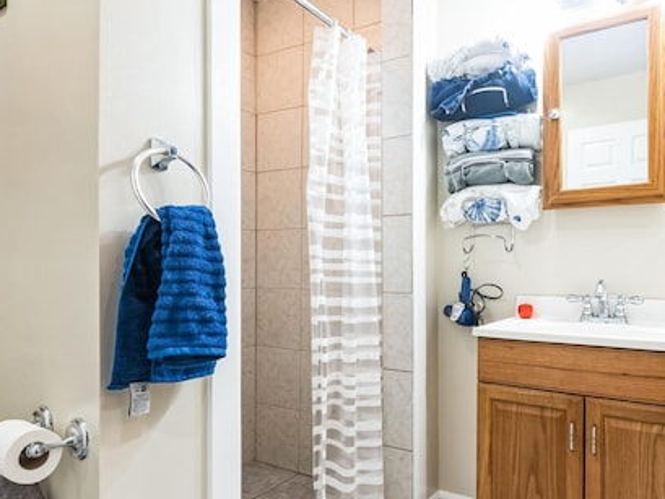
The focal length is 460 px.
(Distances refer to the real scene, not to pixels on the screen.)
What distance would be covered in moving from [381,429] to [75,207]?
142 centimetres

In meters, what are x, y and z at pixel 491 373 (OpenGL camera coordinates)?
(0.54, -0.42, -1.48)

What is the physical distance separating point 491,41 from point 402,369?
4.50ft

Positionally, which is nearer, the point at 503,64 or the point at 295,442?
the point at 503,64

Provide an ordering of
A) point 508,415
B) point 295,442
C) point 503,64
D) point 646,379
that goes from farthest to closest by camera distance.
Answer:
point 295,442
point 503,64
point 508,415
point 646,379

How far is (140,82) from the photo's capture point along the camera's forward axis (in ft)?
2.97

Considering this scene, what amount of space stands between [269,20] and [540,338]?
2284mm

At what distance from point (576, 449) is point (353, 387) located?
84 centimetres

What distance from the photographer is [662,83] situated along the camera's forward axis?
1.50 m

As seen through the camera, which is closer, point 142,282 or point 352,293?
point 142,282

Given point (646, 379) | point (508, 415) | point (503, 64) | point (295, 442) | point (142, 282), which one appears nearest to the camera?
point (142, 282)

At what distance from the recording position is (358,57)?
1912 millimetres

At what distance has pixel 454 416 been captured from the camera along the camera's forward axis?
1.98m

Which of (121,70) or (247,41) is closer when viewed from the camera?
(121,70)

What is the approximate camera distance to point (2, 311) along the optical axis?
1.10m

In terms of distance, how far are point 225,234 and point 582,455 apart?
1.20m

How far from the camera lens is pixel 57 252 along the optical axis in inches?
37.2

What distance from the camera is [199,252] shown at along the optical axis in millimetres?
867

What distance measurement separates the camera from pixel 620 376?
1.23 m

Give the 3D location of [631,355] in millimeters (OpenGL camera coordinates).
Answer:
(863, -305, -1212)

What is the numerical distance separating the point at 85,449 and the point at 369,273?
1213 mm

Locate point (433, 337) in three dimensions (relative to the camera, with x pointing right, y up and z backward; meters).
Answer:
(0.46, -0.39, -2.00)

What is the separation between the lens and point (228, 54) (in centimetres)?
105
